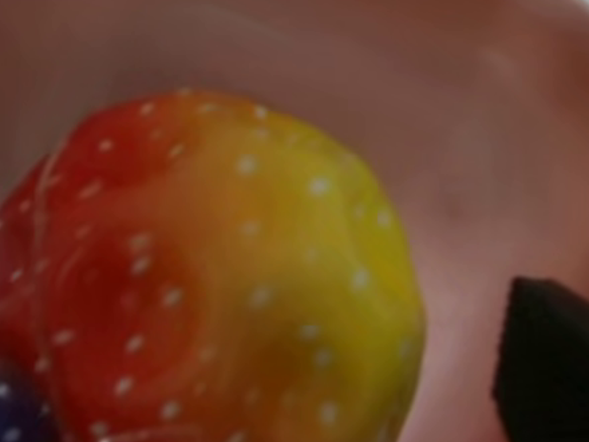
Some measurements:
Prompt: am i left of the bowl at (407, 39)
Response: Yes.

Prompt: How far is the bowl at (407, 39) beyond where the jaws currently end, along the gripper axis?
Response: ~1.2 inches.

